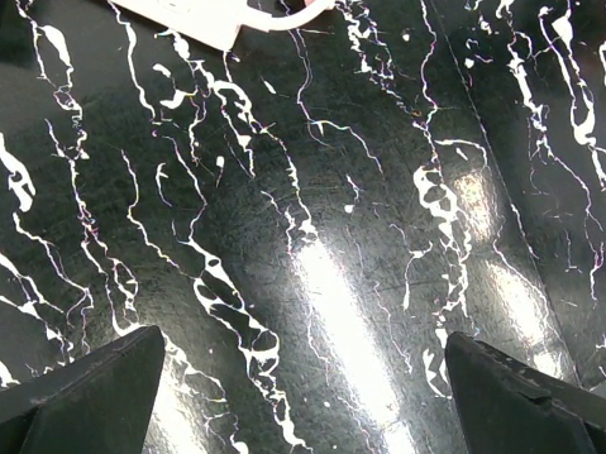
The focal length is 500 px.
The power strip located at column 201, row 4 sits twenty-four centimetres from the gripper's fingertips.
